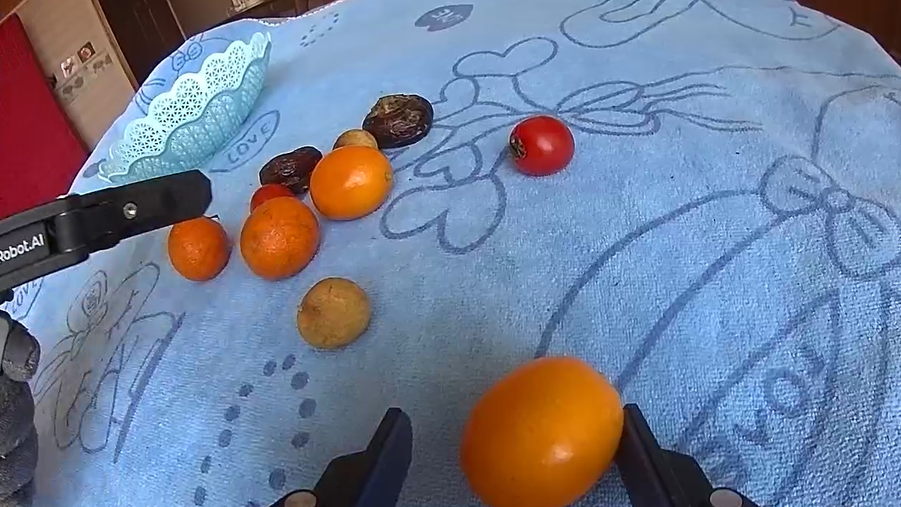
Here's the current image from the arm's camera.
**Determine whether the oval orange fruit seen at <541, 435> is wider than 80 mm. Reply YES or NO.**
NO

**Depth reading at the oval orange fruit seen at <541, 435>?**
95 mm

